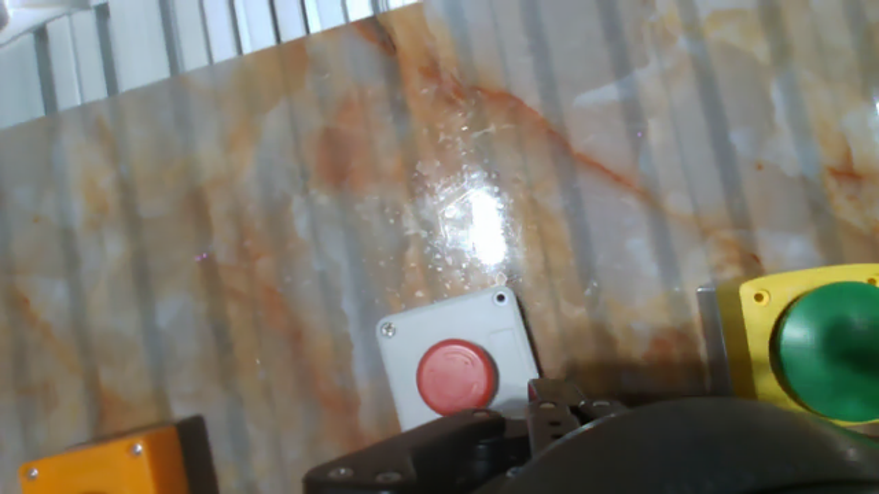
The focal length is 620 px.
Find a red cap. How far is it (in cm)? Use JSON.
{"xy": [456, 378], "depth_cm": 27.4}
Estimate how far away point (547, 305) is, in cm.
36.8
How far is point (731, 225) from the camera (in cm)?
36.1
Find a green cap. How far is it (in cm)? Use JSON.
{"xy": [828, 324], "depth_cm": 26.9}
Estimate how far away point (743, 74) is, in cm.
36.6
